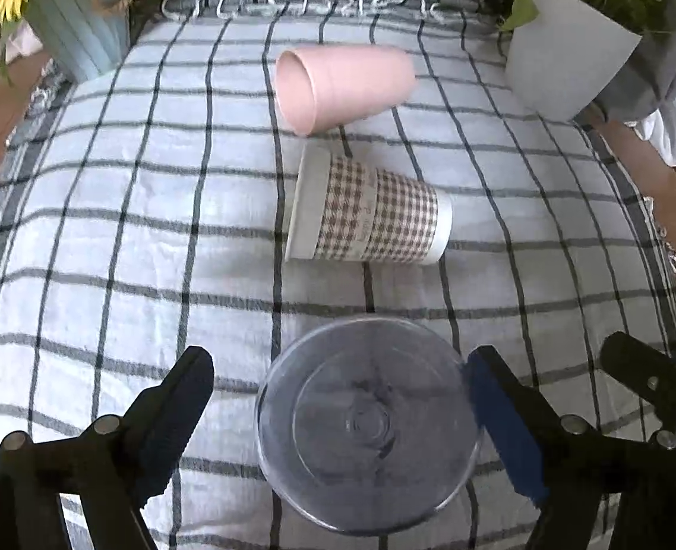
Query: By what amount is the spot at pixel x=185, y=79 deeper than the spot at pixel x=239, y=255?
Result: The gap is 7.3 cm.
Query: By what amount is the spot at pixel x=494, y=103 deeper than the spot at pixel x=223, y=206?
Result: The gap is 8.6 cm.
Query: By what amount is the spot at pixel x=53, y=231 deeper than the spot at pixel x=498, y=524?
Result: The gap is 5.0 cm.
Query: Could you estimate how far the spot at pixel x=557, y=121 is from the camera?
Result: I'd estimate 34.6 cm.
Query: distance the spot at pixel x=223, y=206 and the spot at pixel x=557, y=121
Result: Approximately 37.9 cm.
